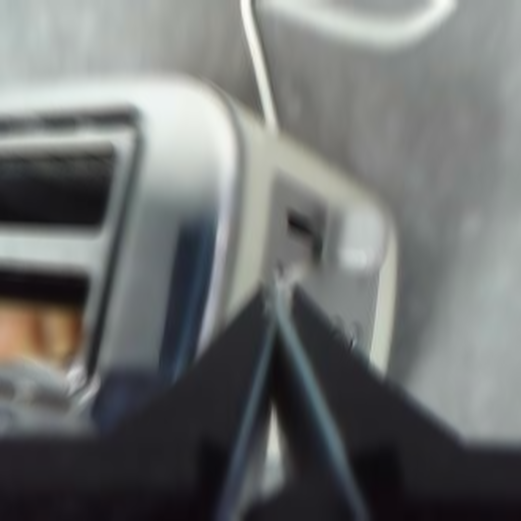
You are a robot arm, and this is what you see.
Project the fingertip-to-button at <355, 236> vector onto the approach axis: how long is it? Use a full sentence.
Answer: In the gripper's forward direction, the gap from the tips to the button at <355, 236> measures 13.4 cm.
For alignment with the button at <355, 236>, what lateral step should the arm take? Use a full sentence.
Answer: Relative to the jaws, the side-to-side position of the button at <355, 236> is 2.6 cm to the right.
